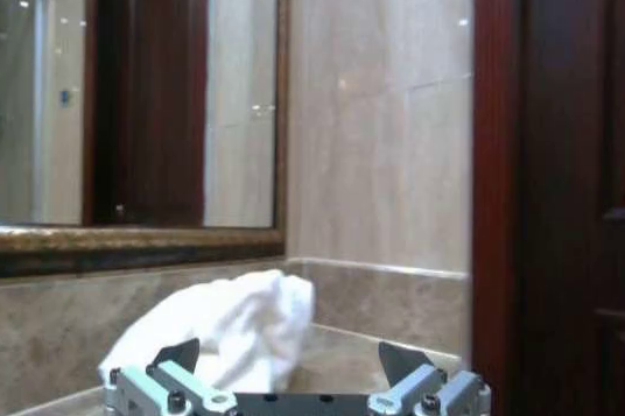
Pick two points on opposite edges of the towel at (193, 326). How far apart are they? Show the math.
Actual size ≈ 22.9 cm
Endpoints: (134, 322), (305, 334)
Size in the image = √((305 − 134)² + (334 − 322)²) = 171 px
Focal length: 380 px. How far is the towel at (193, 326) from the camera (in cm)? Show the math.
Depth = focal length × actual size / size in the image = 380 × 22.9 / 171 = 50.9 cm
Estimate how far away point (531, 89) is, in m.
0.747
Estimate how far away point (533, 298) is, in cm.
73.3
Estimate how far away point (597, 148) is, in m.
0.684
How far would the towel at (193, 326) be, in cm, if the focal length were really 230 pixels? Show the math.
Depth = focal length × actual size / size in the image = 230 × 22.9 / 171 = 30.8 cm
